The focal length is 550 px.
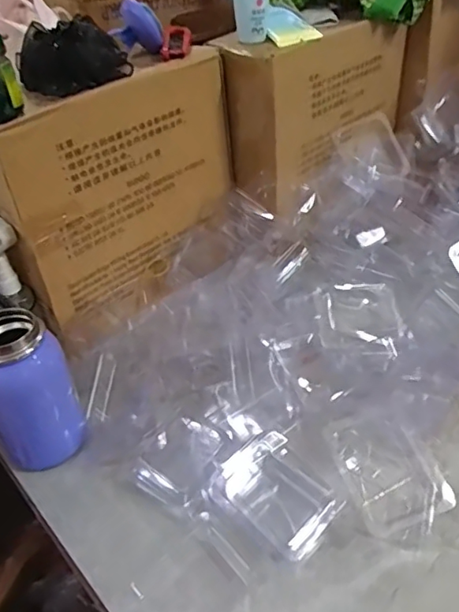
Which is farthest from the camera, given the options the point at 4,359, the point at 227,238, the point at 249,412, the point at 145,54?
the point at 227,238

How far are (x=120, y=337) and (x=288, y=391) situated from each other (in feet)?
0.626

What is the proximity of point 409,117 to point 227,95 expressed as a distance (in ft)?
0.887

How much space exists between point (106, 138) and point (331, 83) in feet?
0.982

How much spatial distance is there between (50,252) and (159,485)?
0.251m

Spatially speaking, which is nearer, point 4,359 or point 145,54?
point 4,359

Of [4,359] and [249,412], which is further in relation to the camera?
[249,412]

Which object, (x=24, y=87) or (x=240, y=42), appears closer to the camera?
(x=24, y=87)

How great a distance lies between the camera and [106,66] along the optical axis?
526mm

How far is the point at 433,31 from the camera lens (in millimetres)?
730

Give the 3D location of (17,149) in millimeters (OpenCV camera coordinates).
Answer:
(-189, -140, 482)

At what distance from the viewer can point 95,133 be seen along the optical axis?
0.537 m

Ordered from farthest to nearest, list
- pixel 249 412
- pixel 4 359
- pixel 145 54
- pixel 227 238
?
1. pixel 227 238
2. pixel 145 54
3. pixel 249 412
4. pixel 4 359

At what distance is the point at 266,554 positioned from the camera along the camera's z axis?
0.434 metres

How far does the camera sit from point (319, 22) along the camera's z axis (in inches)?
26.36

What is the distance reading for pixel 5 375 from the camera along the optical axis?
17.72 inches

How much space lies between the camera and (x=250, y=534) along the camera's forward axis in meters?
0.447

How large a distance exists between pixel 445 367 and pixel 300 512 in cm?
21.2

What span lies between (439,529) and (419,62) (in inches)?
24.14

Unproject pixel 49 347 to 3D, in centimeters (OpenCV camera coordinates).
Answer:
(-15.5, 3.5, 47.2)

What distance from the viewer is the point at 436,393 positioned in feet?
1.737

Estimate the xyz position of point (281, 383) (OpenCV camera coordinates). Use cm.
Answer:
(5.0, 7.5, 53.6)

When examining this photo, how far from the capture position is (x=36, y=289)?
23.59 inches
